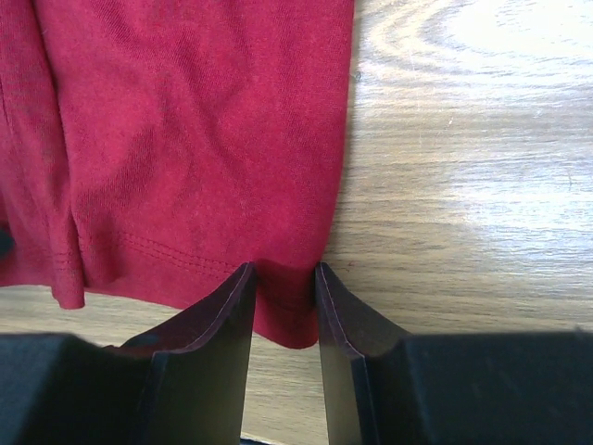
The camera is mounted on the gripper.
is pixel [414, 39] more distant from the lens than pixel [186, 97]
no
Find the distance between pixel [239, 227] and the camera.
roughly 151 mm
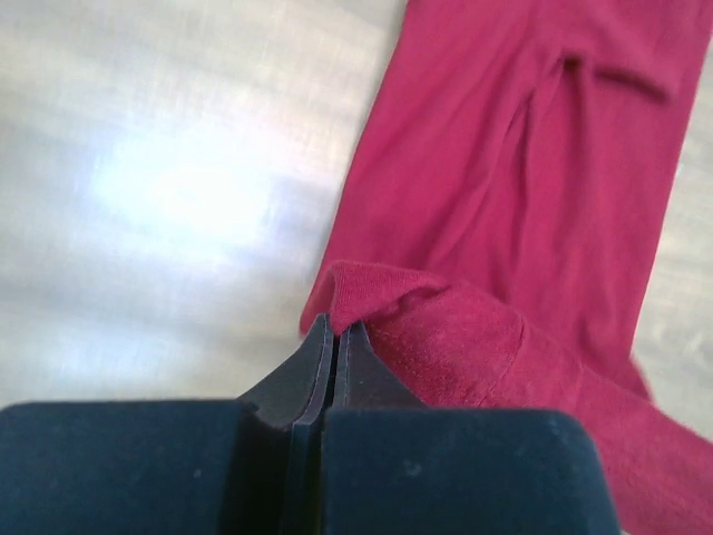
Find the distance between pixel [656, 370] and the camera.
roughly 312 mm
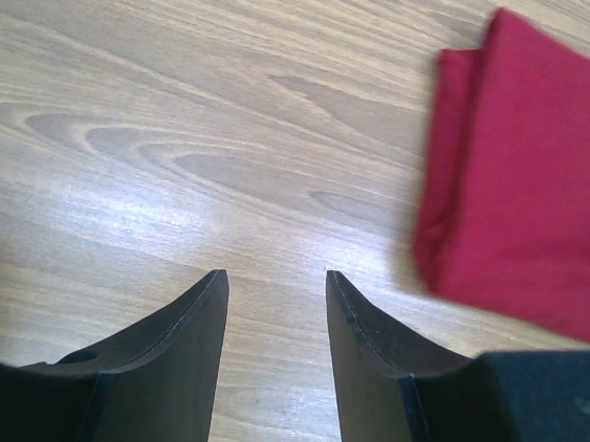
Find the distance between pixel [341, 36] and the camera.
roughly 305 mm
